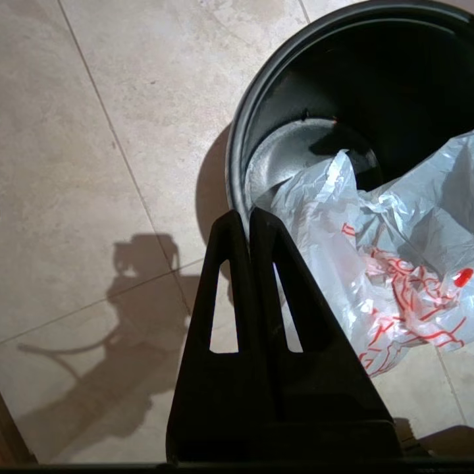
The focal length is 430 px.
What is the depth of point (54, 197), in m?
0.60
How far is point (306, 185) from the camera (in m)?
0.41
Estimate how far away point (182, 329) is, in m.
0.62
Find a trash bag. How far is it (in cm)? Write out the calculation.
Position in the image: (425, 249)
Edges: (416, 166), (472, 341)
Apparent size = √((472 − 416)² + (341 − 166)²) = 184 px
True size ≈ 16.0 cm
Distance from the camera = focal length × true size / apparent size = 430 × 16.0 / 184 = 37.4 cm
